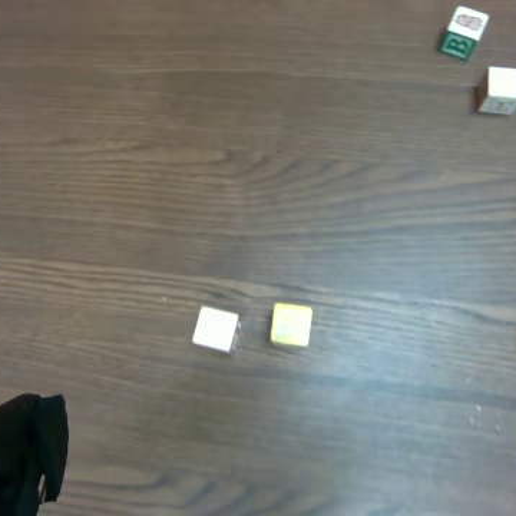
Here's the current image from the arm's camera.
Q: Give your best guess for how wide the yellow-faced cube located at (291,326) is. (in cm) Digits only.
A: 3.1
Q: Width of the plain pale cube located at (215,328) please. (in cm) Digits only.
A: 3.5
Q: Report the point-to-point distance between the yellow-faced cube located at (291,326) and the plain pale cube located at (215,328). (in cm) Digits only.
A: 5.9
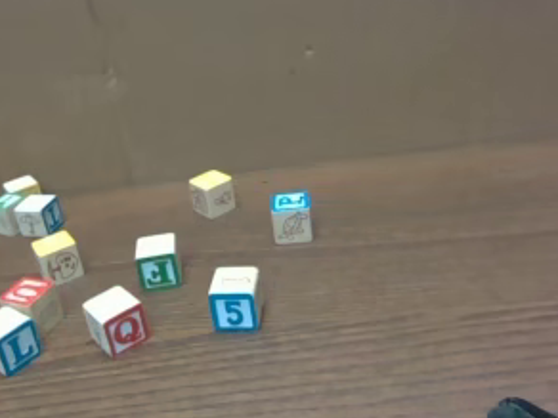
Q: Give your best guess for how wide the blue-marked cube is. (in cm) Digits only.
A: 3.3
